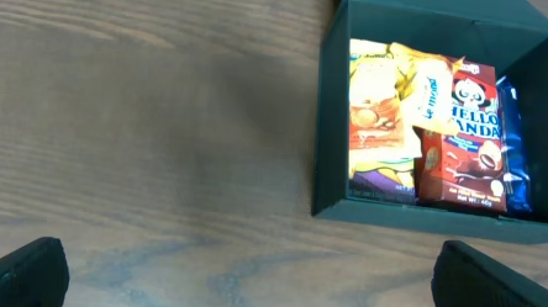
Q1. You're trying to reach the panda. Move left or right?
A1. right

